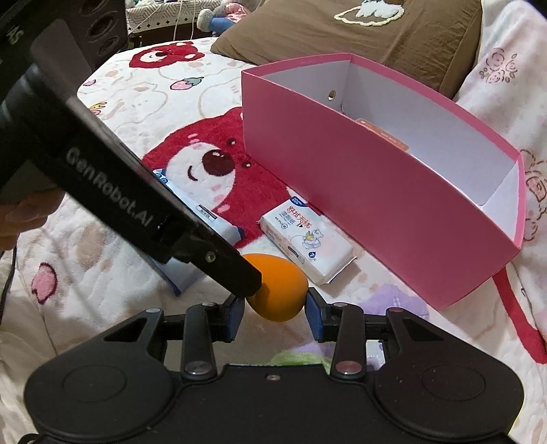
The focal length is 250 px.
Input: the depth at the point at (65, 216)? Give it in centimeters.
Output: 21.1
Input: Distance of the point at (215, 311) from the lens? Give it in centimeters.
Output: 10.4
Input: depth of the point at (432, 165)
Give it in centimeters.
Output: 30.8
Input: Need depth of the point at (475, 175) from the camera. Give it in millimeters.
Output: 257
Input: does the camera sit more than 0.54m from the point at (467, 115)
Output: nope
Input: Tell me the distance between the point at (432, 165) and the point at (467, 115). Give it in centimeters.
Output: 9.9
